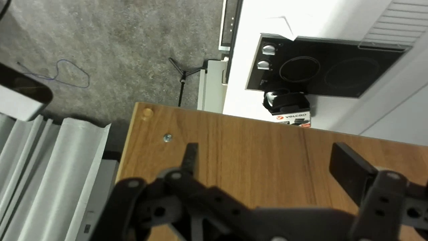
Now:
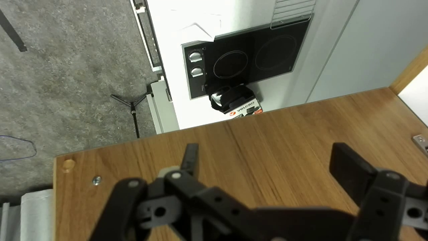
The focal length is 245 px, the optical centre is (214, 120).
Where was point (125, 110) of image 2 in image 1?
[176, 76]
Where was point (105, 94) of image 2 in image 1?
[164, 55]
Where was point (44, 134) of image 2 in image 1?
[100, 72]
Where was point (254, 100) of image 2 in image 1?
[307, 113]
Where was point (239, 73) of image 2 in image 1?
[304, 80]
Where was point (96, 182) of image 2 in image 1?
[166, 139]
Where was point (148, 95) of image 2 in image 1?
[202, 70]
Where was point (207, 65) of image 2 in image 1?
[276, 61]
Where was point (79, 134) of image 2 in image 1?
[128, 83]
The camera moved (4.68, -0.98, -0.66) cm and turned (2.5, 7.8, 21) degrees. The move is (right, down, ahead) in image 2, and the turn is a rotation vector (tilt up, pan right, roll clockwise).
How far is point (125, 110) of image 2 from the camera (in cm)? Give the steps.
Same point in image 1: (176, 76)
Lens distortion: small
Without the rotation = (176, 76) rotated by (-2.5, -7.8, -21) degrees = (130, 109)
Shift in x = 130 − 125 = 5 px, too small to triangulate
Depth ≈ 211.0 cm
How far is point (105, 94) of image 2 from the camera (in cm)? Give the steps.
Same point in image 1: (164, 55)
Lens distortion: small
Without the rotation = (164, 55) rotated by (-2.5, -7.8, -21) degrees = (110, 93)
Shift in x = 110 − 105 = 5 px, too small to triangulate
Depth ≈ 192.3 cm
